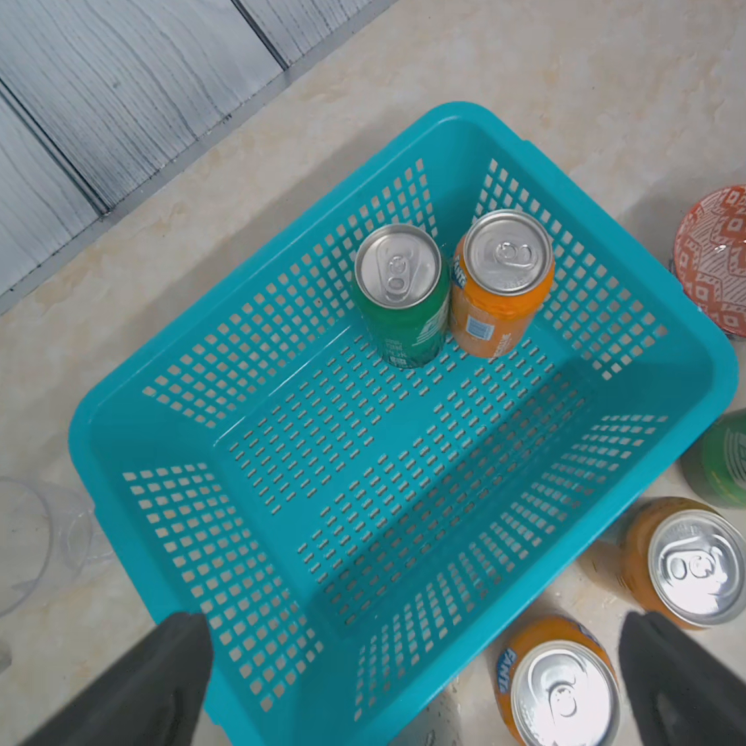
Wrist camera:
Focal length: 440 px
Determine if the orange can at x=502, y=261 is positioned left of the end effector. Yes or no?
no
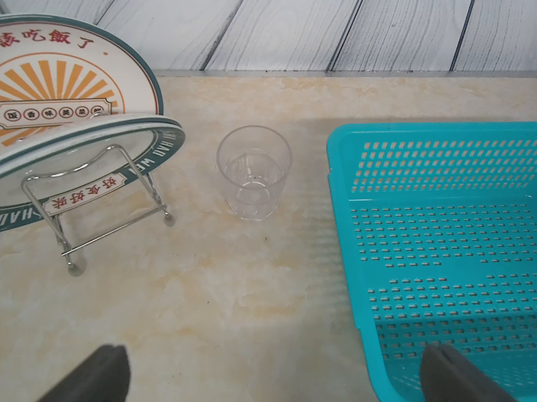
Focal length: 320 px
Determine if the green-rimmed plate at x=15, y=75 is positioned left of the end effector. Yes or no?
yes
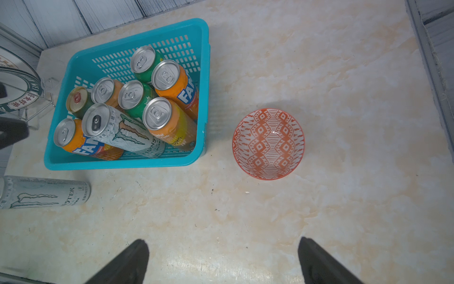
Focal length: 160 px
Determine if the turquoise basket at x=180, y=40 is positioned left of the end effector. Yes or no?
yes
